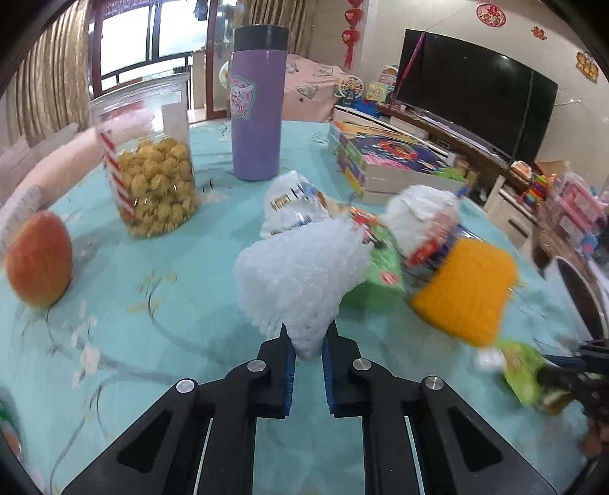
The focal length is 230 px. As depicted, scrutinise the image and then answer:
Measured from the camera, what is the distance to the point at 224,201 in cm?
26.7

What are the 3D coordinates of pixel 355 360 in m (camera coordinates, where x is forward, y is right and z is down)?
(0.080, 0.018, 0.035)

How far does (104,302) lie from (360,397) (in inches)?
8.95

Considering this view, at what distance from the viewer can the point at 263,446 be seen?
4.29 inches

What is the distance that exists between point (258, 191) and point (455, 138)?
1.435m

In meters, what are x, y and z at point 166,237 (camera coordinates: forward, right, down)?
(0.225, -0.146, -0.026)

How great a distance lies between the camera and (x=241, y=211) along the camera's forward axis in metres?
0.257

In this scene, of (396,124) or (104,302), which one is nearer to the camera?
(104,302)

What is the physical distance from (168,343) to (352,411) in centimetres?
14.6

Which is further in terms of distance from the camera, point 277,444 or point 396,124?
point 396,124

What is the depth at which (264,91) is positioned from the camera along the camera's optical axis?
0.231 meters

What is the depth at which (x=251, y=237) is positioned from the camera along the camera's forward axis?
0.229 meters

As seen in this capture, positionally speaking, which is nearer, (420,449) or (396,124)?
(420,449)

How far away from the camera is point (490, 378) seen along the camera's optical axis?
14.5cm

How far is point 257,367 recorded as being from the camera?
7.7 cm

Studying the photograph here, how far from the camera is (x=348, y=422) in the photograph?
4.81 inches
